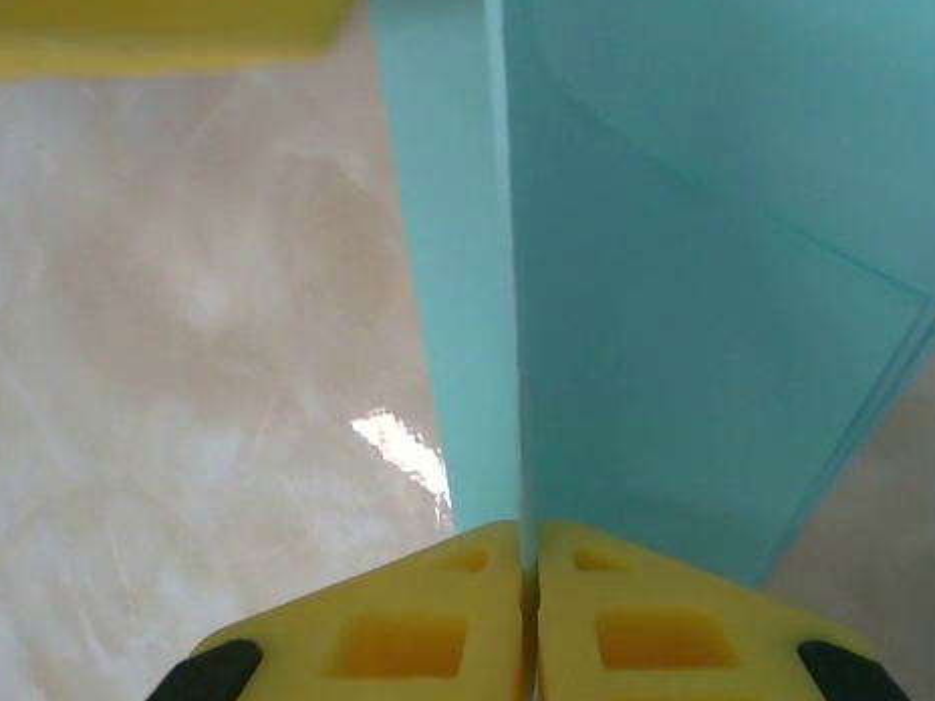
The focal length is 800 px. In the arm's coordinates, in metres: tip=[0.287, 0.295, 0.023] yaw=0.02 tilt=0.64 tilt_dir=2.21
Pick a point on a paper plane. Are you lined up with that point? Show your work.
Paper plane: pixel (732, 170)
Going straight down, the gripper lands at: (577, 526)
Gap right in the picture ≈ 0.022 m
Gap up in the picture ≈ 0.047 m
Picture right, in the arm's axes = (cos(yaw), sin(yaw)) = (cos(0.02), sin(0.02)) = (1.000, 0.020)
Picture up, in the arm's axes = (-sin(yaw), cos(yaw)) = (-0.020, 1.000)
Move = gap right × picture right + gap up × picture up = 0.022 × (1.000, 0.020) + 0.047 × (-0.020, 1.000) = (0.021, 0.047) m
New position = tip + move = (0.287, 0.295) + (0.021, 0.047) = (0.308, 0.342) m
Distance to move = √(0.021² + 0.047²) = 0.051 m
Lined up (within 0.02 m)? 0.051 ≥ 0.02, so no
